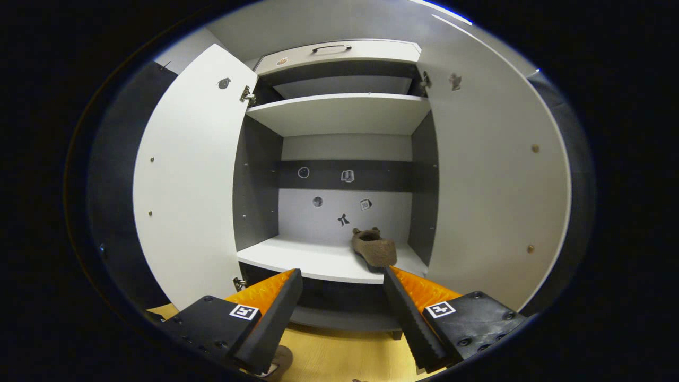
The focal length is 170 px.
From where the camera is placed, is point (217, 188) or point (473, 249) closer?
point (473, 249)

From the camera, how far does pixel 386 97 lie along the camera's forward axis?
33.5cm

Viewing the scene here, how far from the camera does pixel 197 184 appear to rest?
0.252 meters

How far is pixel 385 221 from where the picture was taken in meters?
0.571

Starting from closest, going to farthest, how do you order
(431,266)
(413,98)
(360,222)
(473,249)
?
(473,249) → (431,266) → (413,98) → (360,222)

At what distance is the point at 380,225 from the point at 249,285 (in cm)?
48.6

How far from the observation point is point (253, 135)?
1.460 ft

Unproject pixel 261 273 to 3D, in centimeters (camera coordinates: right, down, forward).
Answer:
(-25.9, 29.1, 45.7)

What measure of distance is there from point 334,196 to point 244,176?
0.312 metres

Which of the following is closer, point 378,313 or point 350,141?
point 378,313

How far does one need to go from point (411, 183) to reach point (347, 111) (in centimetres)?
34.7

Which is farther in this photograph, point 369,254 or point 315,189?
point 315,189

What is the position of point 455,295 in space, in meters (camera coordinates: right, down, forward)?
(0.075, 0.074, 0.072)

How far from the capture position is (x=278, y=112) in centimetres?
41.6

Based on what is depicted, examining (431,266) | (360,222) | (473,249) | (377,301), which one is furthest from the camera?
(360,222)

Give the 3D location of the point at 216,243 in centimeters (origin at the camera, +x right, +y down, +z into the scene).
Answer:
(-28.6, 12.5, 29.9)

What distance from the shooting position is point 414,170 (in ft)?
1.745

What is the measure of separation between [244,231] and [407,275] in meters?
0.452

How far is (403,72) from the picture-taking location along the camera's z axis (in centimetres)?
37.7

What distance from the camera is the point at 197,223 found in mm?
249

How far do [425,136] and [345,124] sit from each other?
25.7 cm

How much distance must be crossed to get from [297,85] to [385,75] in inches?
12.41

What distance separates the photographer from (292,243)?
52.8 cm
